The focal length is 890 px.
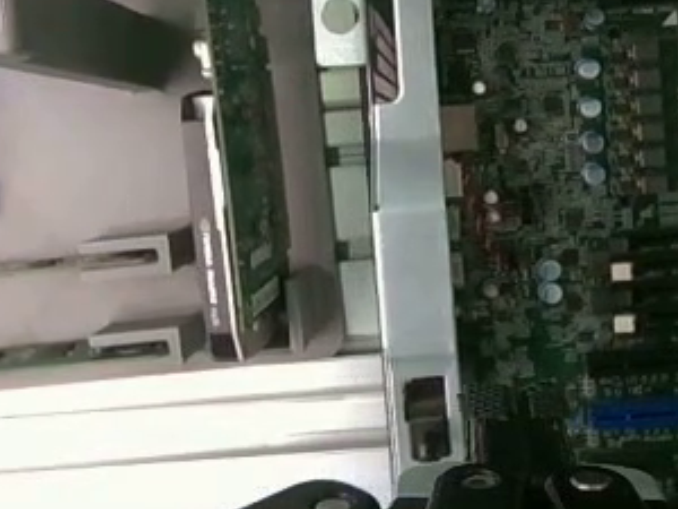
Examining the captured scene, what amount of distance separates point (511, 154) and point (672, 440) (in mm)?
132

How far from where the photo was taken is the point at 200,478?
1.319 feet

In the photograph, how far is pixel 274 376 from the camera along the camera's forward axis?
391 millimetres

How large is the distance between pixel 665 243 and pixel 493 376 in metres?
0.087

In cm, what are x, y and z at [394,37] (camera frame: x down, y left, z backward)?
(-5.3, -1.4, -21.6)

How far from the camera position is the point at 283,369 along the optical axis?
390mm

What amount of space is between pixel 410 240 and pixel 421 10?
0.189ft

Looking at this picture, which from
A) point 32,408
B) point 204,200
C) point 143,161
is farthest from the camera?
point 32,408

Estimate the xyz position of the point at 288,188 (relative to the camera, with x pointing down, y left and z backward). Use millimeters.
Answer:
(-27, 20, -370)

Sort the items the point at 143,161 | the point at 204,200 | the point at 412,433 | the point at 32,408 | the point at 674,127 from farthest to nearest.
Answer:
the point at 32,408
the point at 143,161
the point at 674,127
the point at 204,200
the point at 412,433

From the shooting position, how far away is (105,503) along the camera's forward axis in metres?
0.409

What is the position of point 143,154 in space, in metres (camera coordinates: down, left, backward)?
(-0.041, 0.079, -0.375)

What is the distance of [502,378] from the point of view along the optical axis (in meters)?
0.361

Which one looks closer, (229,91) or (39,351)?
(229,91)

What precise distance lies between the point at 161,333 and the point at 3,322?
7.5 centimetres

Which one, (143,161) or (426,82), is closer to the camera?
(426,82)

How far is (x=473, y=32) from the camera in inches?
13.51

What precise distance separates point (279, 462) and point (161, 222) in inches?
4.45

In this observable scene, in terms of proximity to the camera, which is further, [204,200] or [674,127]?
[674,127]

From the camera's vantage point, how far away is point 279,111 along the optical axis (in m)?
0.369

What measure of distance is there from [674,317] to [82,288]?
24.1 cm

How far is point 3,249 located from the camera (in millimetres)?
389

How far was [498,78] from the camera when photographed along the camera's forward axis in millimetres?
344
